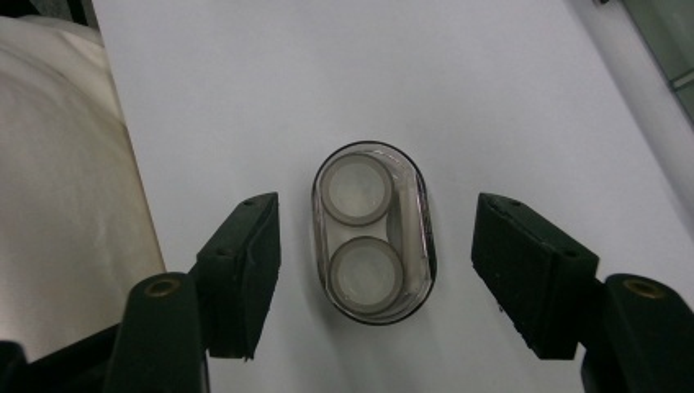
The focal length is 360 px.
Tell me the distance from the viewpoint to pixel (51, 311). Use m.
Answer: Somewhere near 0.129 metres.
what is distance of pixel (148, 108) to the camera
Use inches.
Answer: 5.9 inches or so.
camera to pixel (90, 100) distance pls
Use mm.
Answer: Depth: 190 millimetres.
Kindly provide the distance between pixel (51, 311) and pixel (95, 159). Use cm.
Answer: It comes to 6.6 centimetres.
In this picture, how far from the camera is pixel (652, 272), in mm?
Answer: Roughly 139 millimetres from the viewpoint.
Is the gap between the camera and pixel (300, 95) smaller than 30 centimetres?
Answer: Yes.
